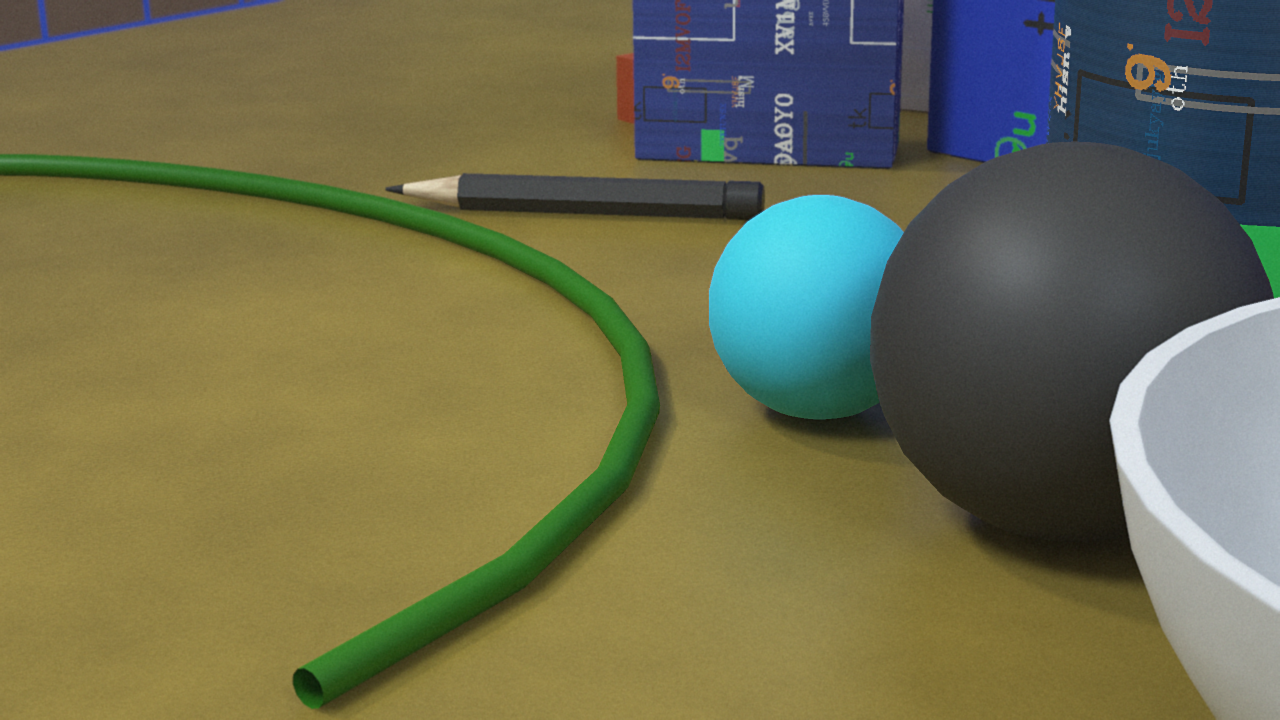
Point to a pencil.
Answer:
(593, 195)

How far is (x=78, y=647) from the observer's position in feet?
0.87

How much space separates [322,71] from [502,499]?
13.93 inches

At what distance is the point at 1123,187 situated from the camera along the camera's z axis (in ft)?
0.88

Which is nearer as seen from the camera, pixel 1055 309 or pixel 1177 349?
pixel 1177 349

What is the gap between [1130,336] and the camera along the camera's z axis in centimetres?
25.9

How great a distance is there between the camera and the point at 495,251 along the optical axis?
0.43 meters

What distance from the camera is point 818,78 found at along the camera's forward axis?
0.50 m

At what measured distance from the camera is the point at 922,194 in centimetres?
48.1

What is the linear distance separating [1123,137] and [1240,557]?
0.441ft

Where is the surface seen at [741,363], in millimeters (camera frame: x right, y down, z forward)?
(18, 1, 328)

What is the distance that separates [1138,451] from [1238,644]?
0.03m

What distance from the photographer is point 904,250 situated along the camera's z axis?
0.28 m

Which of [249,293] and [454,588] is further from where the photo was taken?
[249,293]

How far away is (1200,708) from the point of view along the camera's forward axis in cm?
24.7

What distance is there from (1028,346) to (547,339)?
0.14 metres

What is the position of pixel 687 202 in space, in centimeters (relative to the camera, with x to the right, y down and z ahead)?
(1.1, -3.8, 45.8)

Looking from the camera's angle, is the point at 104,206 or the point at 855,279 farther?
the point at 104,206
